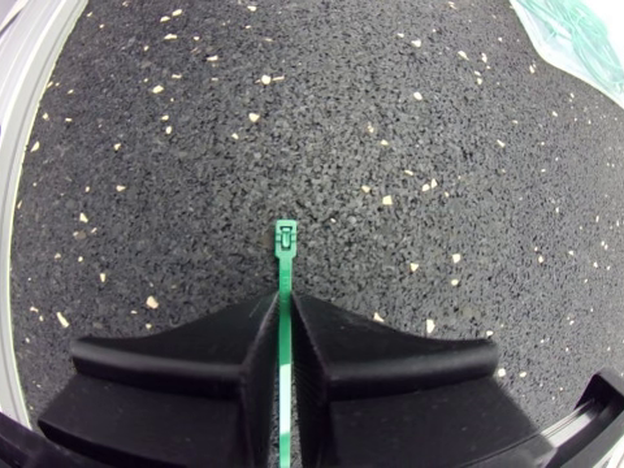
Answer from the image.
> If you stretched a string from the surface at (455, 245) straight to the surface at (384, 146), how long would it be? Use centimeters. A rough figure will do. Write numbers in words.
six centimetres
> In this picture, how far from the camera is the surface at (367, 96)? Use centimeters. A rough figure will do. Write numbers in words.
thirteen centimetres
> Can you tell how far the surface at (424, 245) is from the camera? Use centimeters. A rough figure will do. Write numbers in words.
twelve centimetres
